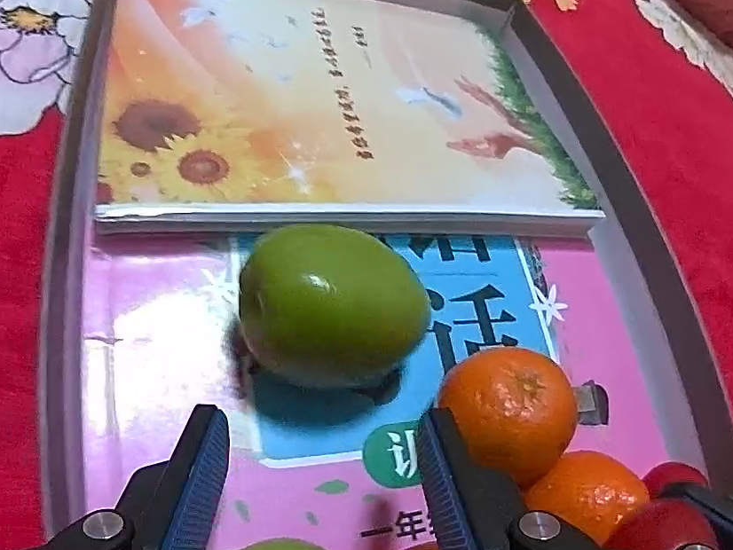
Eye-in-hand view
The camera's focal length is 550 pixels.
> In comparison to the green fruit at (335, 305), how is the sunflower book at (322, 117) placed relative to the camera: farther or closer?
farther
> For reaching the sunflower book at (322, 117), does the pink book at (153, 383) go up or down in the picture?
up
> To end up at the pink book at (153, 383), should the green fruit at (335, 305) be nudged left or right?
left
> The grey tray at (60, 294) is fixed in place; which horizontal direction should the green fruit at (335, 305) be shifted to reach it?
left
